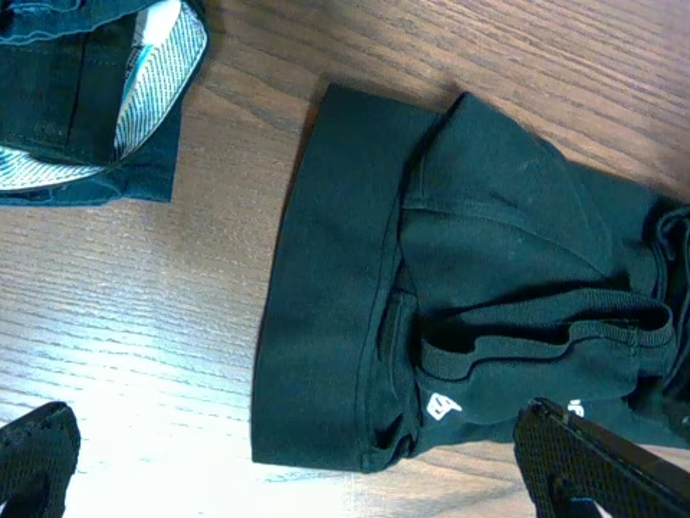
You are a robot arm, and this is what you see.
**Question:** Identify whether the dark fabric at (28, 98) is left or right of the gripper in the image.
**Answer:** left

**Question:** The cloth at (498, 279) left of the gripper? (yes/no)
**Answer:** no

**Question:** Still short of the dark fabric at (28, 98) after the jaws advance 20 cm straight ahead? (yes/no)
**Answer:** no

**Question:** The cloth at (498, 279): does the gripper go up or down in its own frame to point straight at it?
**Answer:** down

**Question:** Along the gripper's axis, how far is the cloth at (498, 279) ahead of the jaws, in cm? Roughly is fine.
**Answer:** 17

